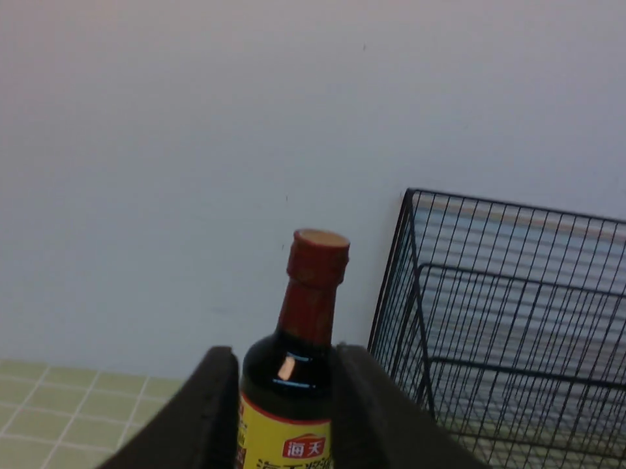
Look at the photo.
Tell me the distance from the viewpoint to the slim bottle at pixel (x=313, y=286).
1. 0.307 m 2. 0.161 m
1
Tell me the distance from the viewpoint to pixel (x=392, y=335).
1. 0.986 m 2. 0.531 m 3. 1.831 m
2
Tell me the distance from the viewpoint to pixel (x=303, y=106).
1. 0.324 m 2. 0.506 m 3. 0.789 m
2
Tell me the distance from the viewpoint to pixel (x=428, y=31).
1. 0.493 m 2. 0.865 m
1
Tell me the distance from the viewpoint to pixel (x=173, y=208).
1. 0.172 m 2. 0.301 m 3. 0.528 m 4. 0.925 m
3
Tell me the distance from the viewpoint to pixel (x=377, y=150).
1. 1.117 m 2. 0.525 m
2
